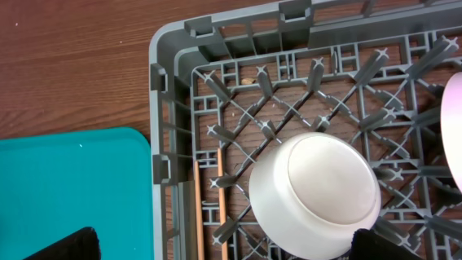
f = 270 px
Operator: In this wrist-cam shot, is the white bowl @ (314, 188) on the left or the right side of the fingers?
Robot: right
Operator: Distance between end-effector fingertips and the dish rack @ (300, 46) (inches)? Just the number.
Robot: 11.2
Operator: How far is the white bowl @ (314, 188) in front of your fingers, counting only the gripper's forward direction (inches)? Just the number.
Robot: 4.3
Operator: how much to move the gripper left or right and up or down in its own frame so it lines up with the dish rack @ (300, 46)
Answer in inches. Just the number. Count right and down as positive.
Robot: 3.5, -1.9
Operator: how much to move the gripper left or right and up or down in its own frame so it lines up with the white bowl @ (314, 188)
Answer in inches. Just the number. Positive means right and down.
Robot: 2.8, 1.9
